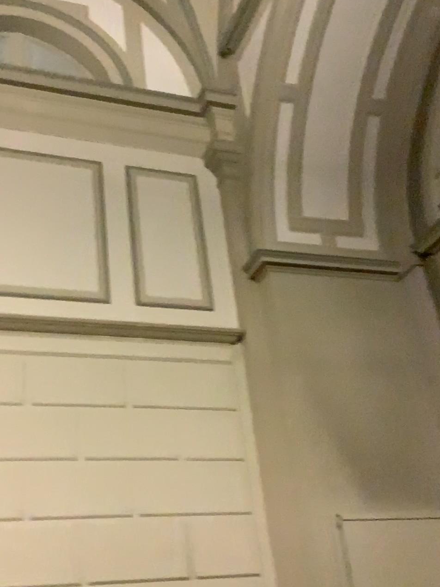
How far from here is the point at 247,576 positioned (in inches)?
176

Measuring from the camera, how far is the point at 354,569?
171 inches

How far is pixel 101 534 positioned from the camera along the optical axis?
427cm

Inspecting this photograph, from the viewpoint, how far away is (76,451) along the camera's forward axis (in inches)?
176

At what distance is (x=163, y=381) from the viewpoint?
194 inches

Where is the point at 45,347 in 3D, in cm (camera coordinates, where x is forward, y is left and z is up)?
(473, 112, -35)

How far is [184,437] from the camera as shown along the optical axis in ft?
15.7

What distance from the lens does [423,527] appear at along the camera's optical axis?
15.0 feet

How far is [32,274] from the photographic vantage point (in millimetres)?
4910

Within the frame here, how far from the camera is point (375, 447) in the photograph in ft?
15.9
